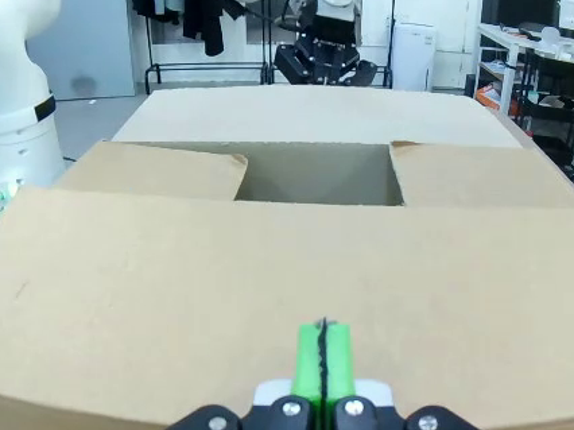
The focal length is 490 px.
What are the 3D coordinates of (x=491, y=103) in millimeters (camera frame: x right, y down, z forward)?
(1298, -717, 2827)

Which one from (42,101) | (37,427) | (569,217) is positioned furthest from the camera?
(42,101)

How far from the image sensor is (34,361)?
162mm

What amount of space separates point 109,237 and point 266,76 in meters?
3.838

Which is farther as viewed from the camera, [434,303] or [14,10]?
[14,10]

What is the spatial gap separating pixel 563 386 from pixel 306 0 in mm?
547

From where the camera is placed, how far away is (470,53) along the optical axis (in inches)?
148.91

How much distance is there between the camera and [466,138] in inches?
14.42

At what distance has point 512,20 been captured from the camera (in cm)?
365.7

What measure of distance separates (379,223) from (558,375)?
0.365ft

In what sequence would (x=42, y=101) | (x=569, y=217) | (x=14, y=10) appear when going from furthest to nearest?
(x=42, y=101)
(x=14, y=10)
(x=569, y=217)

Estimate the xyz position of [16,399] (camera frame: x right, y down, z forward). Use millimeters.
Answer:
(-101, 68, 150)

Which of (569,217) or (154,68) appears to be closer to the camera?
(569,217)

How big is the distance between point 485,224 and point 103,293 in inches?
7.25

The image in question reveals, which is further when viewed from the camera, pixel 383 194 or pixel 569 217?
pixel 383 194

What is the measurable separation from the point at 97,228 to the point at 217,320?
8.9 cm

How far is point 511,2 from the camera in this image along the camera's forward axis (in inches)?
140.76

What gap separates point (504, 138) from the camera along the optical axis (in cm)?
37.0

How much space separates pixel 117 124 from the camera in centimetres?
320.8

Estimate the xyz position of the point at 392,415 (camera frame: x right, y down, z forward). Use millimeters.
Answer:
(25, 49, 108)

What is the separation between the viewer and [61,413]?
0.149 m

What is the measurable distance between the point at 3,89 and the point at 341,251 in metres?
0.590

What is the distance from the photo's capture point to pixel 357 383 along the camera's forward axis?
126 mm
